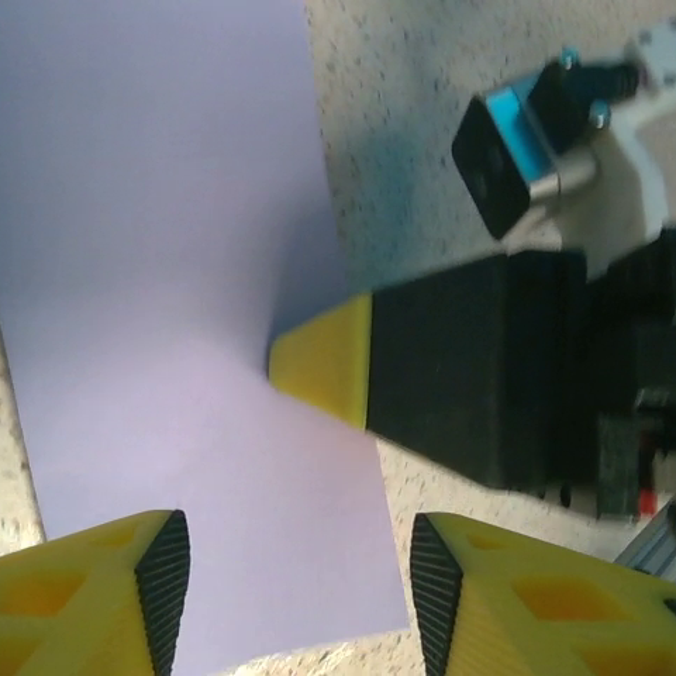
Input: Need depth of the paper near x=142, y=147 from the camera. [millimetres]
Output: ~151 millimeters
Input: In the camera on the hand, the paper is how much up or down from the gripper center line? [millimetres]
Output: 51 millimeters up
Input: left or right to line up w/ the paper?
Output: Left
